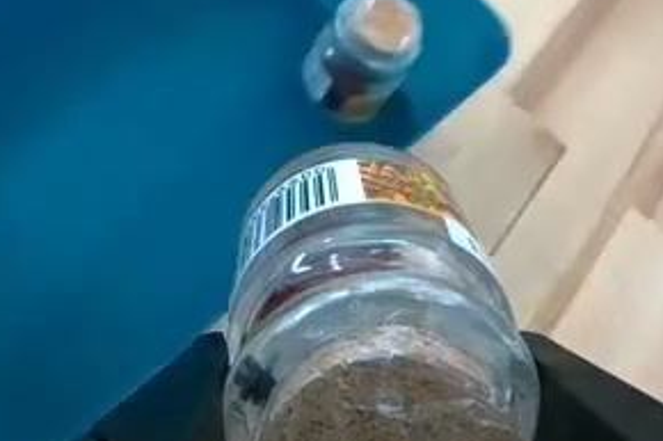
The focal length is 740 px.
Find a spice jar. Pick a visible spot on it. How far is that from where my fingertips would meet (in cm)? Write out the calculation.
Where the fingertips would meet: pixel (377, 365), depth ~ 11.0 cm
Spice jar: pixel (380, 380), depth ~ 8.3 cm
Forward = object depth - fingertip depth = 8.3 - 11.0 = -2.7 cm
Right of the fingertips ~ -0.2 cm
Down from the fingertips ~ -0.3 cm
Distance = sqrt(forward**2 + right**2 + down**2) = sqrt((-2.7)**2 + (-0.2)**2 + (-0.3)**2) = 2.7 cm
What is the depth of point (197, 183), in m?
0.317
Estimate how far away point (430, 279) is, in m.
0.093
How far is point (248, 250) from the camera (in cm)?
11.6
